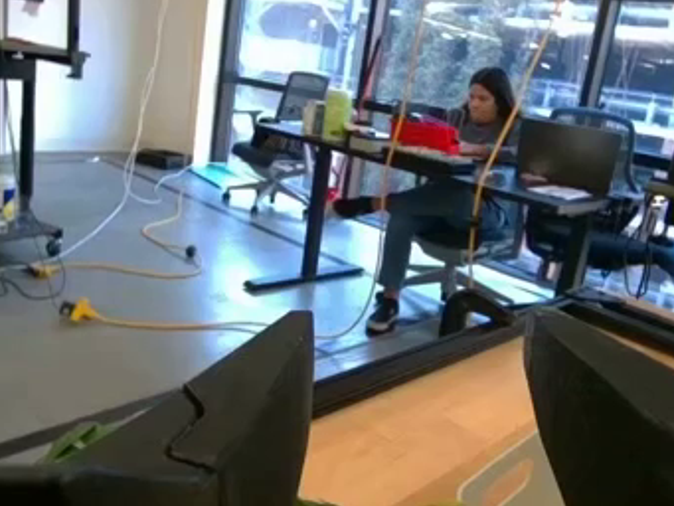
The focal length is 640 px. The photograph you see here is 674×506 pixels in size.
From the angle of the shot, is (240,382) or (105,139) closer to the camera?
(240,382)

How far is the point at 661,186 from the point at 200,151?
437.7 centimetres

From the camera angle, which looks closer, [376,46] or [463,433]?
[463,433]

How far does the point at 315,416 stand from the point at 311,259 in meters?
2.716

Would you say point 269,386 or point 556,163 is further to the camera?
point 556,163

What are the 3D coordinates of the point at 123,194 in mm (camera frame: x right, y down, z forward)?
(-1417, -391, 4260)

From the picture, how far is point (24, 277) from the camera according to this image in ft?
9.237

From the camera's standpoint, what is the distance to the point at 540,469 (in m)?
0.360

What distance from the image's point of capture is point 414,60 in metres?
3.915

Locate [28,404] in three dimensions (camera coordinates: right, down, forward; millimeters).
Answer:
(-921, 450, 1942)

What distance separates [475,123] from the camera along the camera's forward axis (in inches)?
113.66

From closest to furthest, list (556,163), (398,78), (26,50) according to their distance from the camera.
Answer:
(556,163), (26,50), (398,78)

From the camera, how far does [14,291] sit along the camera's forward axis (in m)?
2.674

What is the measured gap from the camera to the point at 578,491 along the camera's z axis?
85 millimetres

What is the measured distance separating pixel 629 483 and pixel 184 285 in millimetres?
3030

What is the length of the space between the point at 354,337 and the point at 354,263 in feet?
2.656

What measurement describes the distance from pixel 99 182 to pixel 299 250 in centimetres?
165.7

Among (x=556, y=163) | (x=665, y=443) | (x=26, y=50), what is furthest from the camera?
(x=26, y=50)

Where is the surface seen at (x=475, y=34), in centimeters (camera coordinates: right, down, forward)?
(80.6, -127.4, 365.1)

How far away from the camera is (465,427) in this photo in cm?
52.7

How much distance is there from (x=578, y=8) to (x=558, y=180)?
1.500 m

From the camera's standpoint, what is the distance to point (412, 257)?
9.899 ft

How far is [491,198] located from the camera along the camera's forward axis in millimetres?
2402
